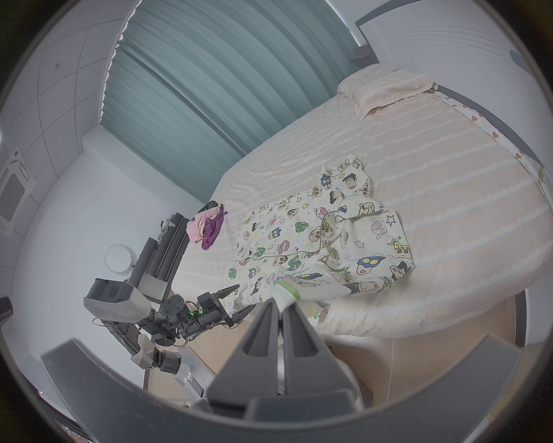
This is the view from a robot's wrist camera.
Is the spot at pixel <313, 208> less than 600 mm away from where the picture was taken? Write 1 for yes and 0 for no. 1
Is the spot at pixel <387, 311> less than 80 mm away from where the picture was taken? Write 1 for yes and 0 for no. 0
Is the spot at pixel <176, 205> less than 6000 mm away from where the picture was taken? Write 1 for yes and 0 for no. 1
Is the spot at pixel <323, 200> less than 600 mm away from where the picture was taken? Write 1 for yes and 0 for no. 1
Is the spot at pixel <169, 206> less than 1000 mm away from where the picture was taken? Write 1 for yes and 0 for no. 0
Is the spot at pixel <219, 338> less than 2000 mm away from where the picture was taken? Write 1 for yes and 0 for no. 1
